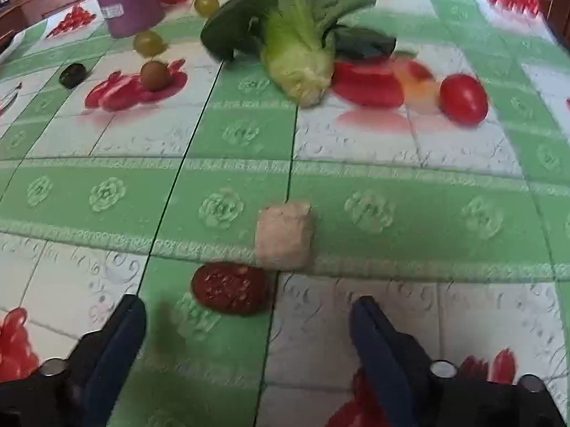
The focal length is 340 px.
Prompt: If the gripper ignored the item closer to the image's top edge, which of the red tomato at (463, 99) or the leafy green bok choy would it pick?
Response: the red tomato

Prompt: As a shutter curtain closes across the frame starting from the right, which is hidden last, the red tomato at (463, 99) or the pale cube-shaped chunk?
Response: the pale cube-shaped chunk

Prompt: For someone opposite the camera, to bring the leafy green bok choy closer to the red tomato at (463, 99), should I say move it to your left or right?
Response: left

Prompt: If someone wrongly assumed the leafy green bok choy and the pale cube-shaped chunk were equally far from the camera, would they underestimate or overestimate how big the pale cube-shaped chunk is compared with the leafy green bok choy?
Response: overestimate

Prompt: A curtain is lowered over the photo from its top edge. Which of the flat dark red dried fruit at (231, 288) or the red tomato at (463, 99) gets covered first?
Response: the red tomato

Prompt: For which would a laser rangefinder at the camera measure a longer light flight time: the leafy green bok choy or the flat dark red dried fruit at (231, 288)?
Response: the leafy green bok choy

